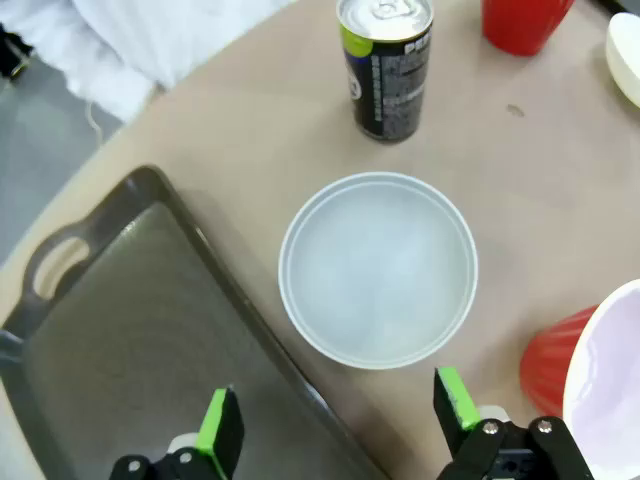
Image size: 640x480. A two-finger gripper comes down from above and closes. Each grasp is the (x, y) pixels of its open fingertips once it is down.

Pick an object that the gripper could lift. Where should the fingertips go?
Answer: [[384, 263], [480, 264]]

